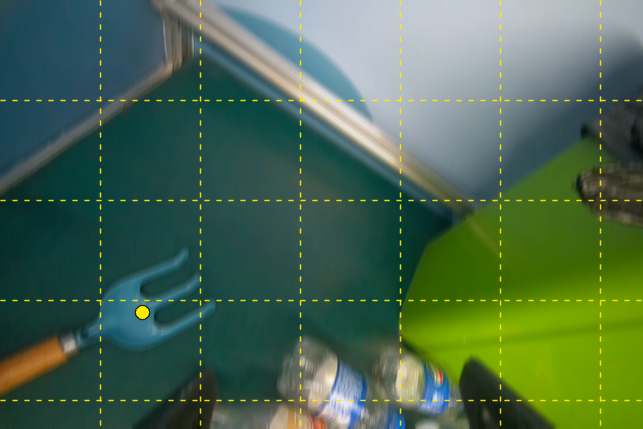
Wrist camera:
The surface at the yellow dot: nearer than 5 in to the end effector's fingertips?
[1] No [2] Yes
[1]
